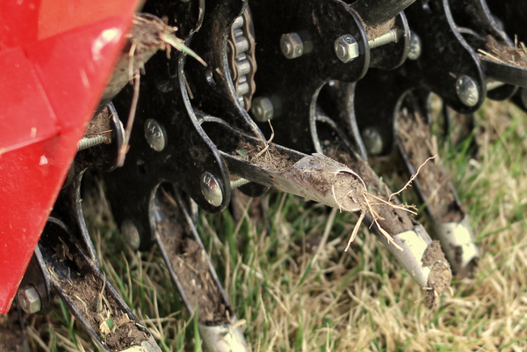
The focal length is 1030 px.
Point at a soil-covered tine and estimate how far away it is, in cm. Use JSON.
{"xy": [391, 221], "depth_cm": 60.5}
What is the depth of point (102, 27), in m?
0.46
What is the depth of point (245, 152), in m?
0.58
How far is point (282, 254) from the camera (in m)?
0.76
